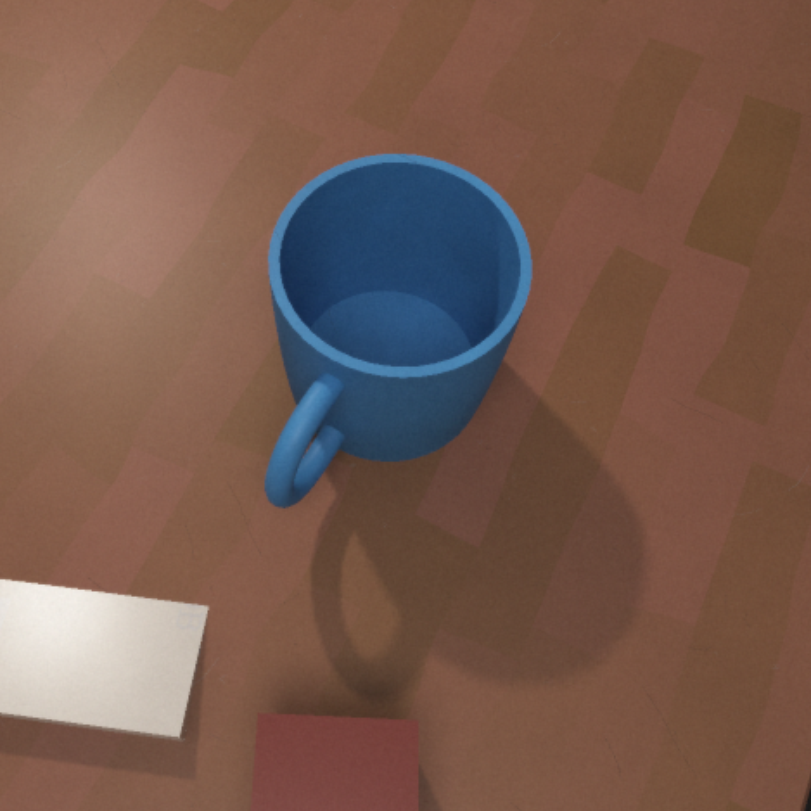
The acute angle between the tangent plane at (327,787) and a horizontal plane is 0 degrees.
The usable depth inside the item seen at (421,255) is 8.4 centimeters.
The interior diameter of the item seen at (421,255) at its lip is 8.2 centimeters.
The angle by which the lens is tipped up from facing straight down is 25 degrees.
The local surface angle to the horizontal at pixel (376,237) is 87 degrees.
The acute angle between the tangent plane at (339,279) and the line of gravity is 5 degrees.
